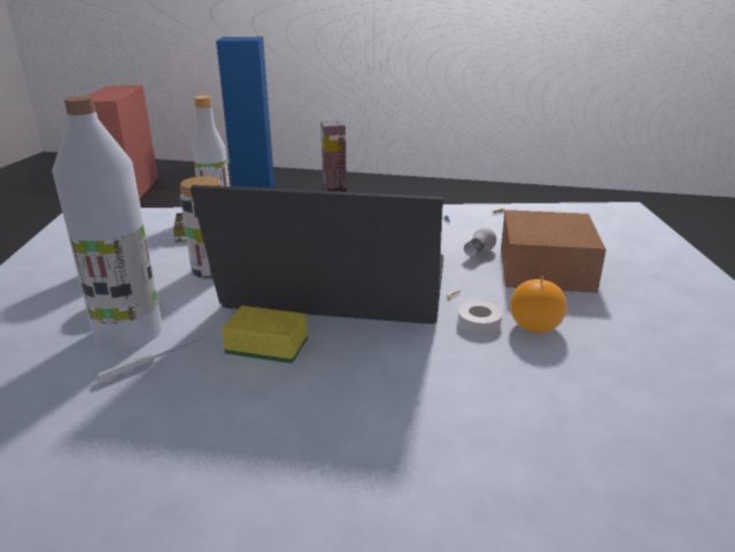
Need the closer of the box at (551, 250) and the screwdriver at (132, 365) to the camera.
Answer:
screwdriver
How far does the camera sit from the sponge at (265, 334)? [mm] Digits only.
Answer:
750
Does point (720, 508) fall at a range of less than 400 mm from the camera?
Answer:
No.
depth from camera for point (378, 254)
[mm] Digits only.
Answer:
778
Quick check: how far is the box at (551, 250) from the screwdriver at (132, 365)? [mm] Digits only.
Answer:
600
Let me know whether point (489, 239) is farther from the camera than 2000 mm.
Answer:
No.
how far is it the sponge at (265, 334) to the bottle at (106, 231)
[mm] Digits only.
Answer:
223
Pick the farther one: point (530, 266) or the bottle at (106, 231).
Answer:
point (530, 266)
